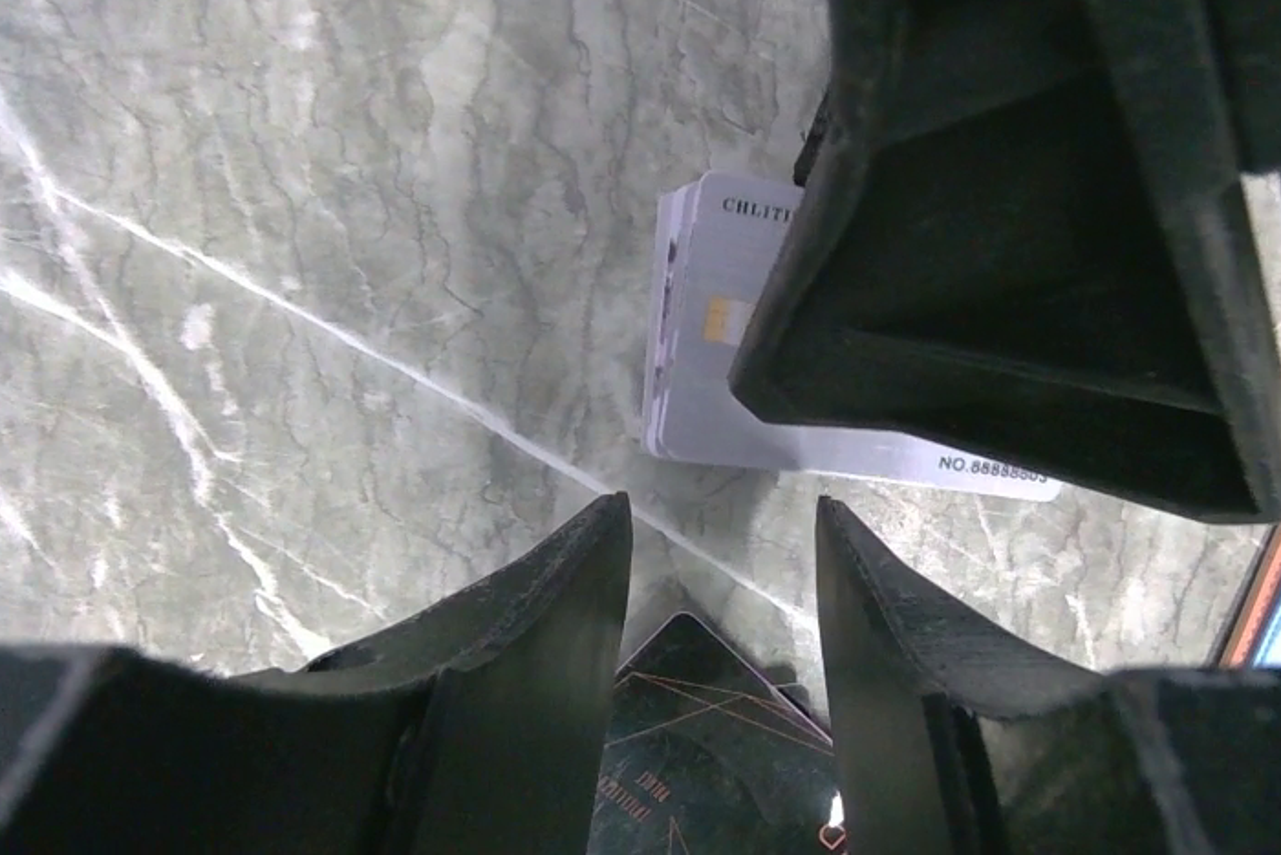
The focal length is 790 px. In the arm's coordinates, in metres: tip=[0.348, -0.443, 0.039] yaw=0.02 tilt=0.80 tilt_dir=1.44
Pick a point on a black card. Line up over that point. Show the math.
Black card: at (714, 764)
Where the gripper would land: (710, 492)
Error right in the picture ≈ 0.000 m
Error up in the picture ≈ -0.058 m
Picture right, in the arm's axes = (cos(yaw), sin(yaw)) = (cos(0.02), sin(0.02)) = (1.000, 0.020)
Picture up, in the arm's axes = (-sin(yaw), cos(yaw)) = (-0.020, 1.000)
Move = error right * picture right + error up * picture up = 0.000 * (1.000, 0.020) + (-0.058) * (-0.020, 1.000) = (0.001, -0.058) m
Goal = tip + move = (0.348, -0.443) + (0.001, -0.058) = (0.349, -0.501) m
Distance to move = sqrt(0.001^2 + (-0.058)^2) = 0.058 m
Already lined up (within 0.02 m)? 0.058 >= 0.02, so no
